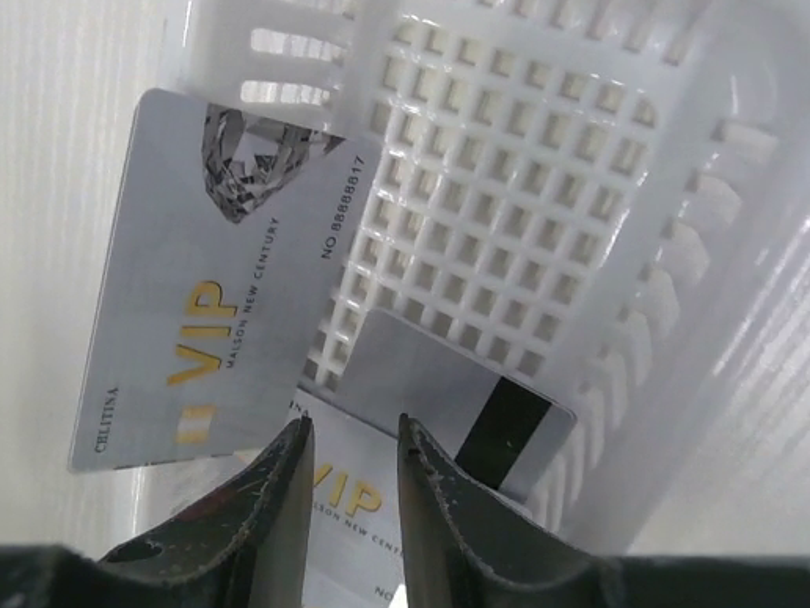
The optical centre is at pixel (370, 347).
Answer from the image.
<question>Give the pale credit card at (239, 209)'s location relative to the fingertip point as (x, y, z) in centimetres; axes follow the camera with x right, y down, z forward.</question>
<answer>[-2.3, -4.8, -2.3]</answer>
